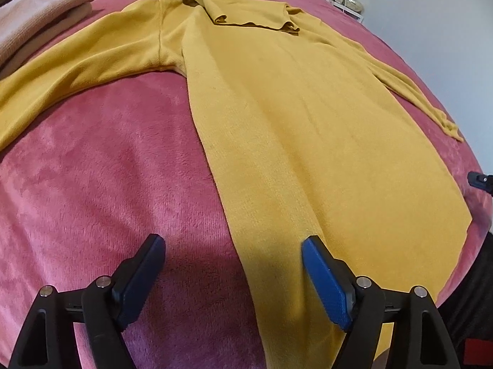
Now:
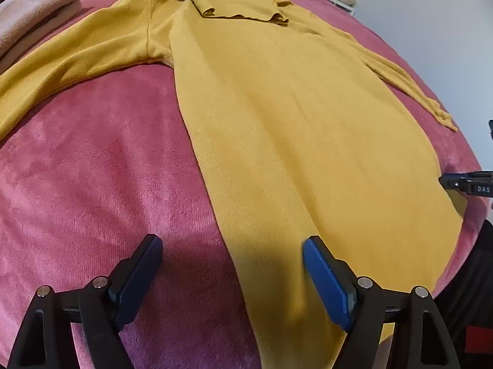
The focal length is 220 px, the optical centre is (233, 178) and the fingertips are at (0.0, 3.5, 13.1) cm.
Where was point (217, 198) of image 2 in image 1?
[233, 213]
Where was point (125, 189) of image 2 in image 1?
[136, 199]
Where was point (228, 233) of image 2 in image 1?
[242, 247]
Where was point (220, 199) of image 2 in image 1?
[236, 215]
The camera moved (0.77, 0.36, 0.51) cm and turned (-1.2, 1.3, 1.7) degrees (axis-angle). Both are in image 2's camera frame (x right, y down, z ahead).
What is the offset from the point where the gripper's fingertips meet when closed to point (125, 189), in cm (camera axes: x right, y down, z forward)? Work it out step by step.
In image 1: (136, 199)
Lens distortion: too large to triangulate
Estimated depth ≈ 12.1 cm
Right of the camera ≈ -6.5 cm
Down from the camera ≈ 0.6 cm
From the fingertips = (right, down, depth) − fingertips = (-6.5, 0.6, 12.1) − (0.0, 3.5, 13.1) = (-6.5, -2.9, -1.0) cm
Between the fingers? no
